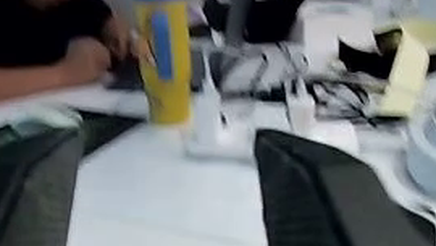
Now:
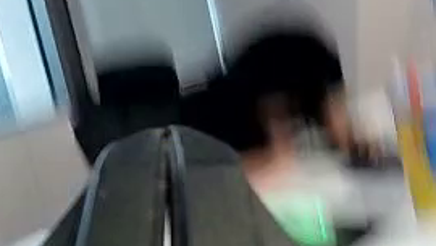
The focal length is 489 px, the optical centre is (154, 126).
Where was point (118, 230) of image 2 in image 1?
on the gripper
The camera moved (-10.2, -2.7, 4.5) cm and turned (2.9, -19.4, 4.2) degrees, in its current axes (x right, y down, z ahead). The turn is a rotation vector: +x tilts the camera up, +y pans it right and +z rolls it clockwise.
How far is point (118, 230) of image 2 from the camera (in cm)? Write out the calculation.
Match in image 1: it moves with the camera, so can't triangulate
Depth ≈ 6.8 cm
